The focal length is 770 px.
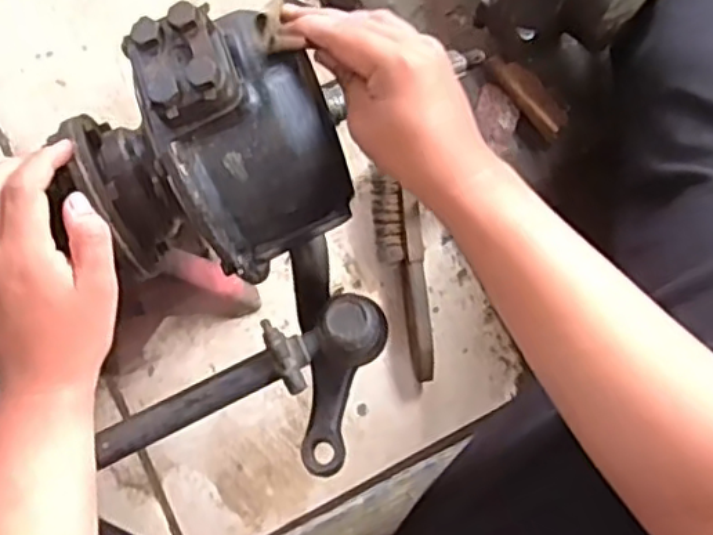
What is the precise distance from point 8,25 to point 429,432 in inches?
25.70

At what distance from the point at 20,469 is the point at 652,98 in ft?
1.907

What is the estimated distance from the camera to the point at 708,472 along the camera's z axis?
1.423ft

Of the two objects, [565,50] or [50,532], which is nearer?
[50,532]

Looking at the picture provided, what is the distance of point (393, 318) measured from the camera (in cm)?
83.7

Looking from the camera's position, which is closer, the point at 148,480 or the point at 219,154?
the point at 219,154

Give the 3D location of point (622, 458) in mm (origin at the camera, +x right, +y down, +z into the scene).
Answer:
(155, 108, 465)

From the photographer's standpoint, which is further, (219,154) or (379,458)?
(379,458)

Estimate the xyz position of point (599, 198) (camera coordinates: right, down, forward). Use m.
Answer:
(0.262, -0.077, 0.826)

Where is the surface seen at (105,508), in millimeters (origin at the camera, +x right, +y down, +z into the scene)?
(-255, 240, 821)

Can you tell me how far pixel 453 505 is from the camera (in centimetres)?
57.7

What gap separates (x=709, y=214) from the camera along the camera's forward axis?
578 millimetres

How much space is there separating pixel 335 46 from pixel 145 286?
13.49 inches

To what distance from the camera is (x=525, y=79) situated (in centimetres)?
82.8

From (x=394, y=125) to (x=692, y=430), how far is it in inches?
9.44

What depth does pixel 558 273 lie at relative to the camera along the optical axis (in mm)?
465

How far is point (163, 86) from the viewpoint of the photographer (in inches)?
17.43

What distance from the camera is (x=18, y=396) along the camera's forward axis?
0.469 metres

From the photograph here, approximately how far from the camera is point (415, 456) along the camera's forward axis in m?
0.825

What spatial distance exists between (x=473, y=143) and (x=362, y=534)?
1.208ft

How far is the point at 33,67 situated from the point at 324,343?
1.850 feet
